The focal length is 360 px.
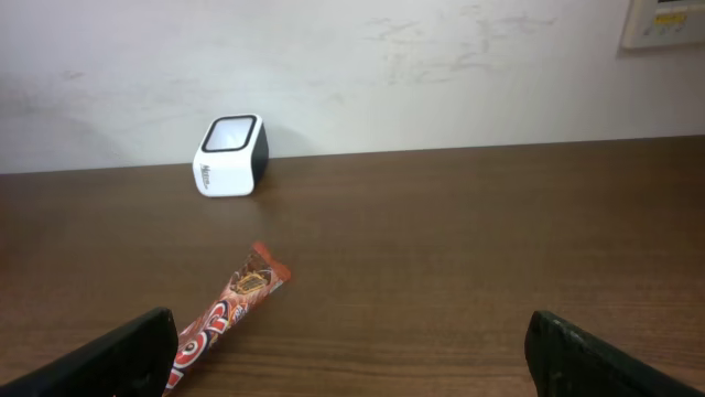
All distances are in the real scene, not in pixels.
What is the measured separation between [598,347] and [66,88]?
812mm

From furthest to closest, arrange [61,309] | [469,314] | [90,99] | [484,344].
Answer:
[90,99], [61,309], [469,314], [484,344]

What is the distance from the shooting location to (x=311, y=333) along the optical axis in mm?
301

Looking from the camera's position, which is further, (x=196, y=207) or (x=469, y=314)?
(x=196, y=207)

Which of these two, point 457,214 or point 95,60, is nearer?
point 457,214

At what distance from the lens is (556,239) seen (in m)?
0.374

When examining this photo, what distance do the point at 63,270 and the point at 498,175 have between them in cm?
56.8

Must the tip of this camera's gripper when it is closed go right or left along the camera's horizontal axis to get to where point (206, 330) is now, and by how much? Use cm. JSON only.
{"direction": "left", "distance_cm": 11.2}

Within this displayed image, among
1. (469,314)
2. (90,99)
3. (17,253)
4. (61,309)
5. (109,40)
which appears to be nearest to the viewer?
(469,314)

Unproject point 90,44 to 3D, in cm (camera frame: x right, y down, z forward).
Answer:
(-42.7, -25.1, 58.4)

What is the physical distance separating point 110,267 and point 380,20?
1.591 ft

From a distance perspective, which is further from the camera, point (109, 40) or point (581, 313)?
point (109, 40)

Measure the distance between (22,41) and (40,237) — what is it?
0.352 meters

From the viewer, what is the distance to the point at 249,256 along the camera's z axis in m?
0.400

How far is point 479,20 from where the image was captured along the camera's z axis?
0.513 m

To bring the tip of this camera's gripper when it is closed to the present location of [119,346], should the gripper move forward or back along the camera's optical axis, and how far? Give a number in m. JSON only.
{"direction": "back", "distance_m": 0.022}

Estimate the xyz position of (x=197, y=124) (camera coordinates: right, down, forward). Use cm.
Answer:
(-27.1, -13.0, 63.6)

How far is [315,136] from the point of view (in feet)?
2.059

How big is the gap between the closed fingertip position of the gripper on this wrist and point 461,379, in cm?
20.0

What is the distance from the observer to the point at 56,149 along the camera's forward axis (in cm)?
69.0

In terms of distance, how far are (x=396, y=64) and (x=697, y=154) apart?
45.4 cm

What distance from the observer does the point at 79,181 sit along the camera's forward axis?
2.133 ft

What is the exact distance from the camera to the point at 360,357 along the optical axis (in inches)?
10.86

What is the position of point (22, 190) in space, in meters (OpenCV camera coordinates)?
(-0.592, -0.013, 0.641)

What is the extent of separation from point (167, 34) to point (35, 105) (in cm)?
30.9

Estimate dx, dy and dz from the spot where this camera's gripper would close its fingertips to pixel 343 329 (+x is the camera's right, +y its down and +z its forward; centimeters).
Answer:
(-0.5, 7.6, 20.6)

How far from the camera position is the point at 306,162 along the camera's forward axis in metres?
0.617
